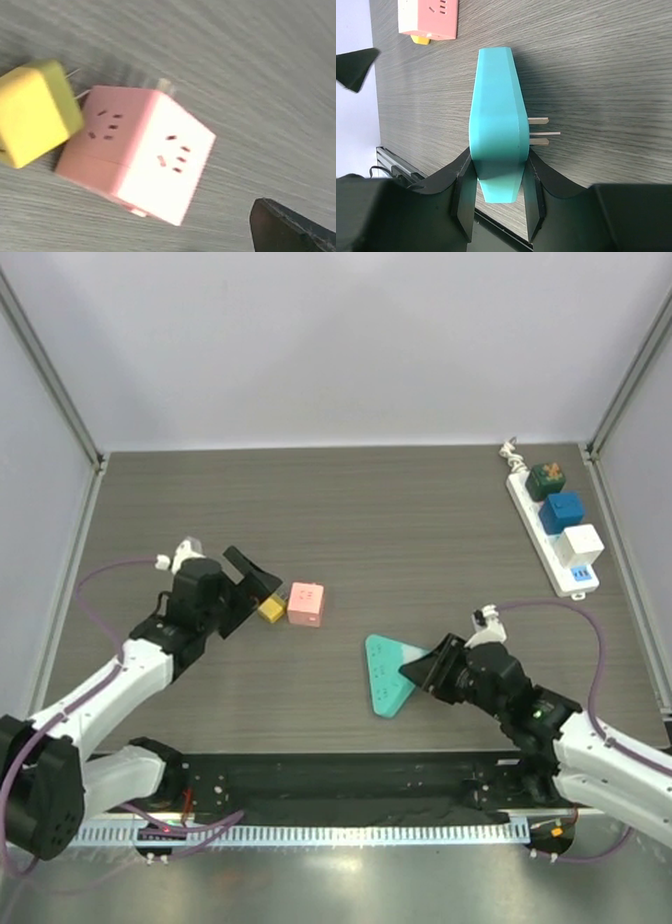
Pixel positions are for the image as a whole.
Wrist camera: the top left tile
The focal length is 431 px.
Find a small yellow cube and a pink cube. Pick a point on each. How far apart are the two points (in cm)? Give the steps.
Small yellow cube: at (24, 112), depth ≈ 20.5 cm
Pink cube: at (141, 154), depth ≈ 21.7 cm
Offset in the image plane ≈ 5.9 cm
Depth offset = 21.7 - 20.5 = 1.2 cm
Distance = √(offset in the image plane² + depth offset²) = √(5.9² + 1.2²) = 6.0 cm
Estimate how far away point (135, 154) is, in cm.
21.5
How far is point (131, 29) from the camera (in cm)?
27.6
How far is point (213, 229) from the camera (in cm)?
37.2
